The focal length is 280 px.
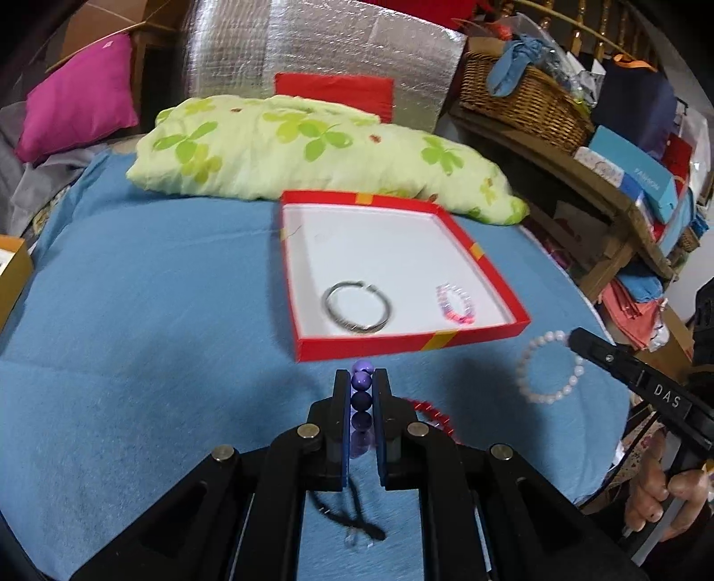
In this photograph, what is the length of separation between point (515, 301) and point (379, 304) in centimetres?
17.8

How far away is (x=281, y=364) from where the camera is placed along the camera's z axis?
21.1 cm

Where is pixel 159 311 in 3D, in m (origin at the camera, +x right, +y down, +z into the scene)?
(-0.188, 0.004, 0.213)

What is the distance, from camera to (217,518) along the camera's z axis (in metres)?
0.043

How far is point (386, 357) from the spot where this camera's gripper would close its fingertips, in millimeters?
107

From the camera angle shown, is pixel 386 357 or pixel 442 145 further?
pixel 442 145

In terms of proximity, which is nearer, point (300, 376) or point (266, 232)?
point (300, 376)

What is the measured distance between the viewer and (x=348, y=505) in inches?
5.86

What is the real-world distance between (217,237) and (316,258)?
0.436 feet

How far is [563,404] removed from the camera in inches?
9.33

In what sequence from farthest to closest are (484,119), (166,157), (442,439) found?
(484,119)
(166,157)
(442,439)

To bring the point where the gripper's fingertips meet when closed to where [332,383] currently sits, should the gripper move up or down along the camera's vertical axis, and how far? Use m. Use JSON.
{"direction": "down", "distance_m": 0.026}

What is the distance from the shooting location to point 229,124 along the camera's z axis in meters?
0.327

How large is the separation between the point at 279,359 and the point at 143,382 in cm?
12.1

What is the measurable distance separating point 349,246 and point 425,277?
0.330 ft

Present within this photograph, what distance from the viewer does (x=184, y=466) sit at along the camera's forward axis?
0.136 metres

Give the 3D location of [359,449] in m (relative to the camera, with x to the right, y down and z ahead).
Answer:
(0.001, 0.068, 0.119)

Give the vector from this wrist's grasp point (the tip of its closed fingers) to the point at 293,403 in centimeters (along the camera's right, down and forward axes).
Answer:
(-4.6, 3.7, 6.1)

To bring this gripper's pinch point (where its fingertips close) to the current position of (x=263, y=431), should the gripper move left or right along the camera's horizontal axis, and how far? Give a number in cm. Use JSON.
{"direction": "left", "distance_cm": 6.6}

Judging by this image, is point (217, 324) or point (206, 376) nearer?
point (206, 376)

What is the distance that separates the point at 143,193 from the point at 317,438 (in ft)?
1.706

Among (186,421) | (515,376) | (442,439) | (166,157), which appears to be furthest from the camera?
(166,157)

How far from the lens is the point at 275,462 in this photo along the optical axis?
6.3cm

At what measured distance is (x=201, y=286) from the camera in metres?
0.246

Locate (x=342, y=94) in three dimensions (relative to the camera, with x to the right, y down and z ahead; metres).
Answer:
(-0.048, -0.704, 0.710)

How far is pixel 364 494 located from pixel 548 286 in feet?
1.522

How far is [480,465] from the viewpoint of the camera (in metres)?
0.062
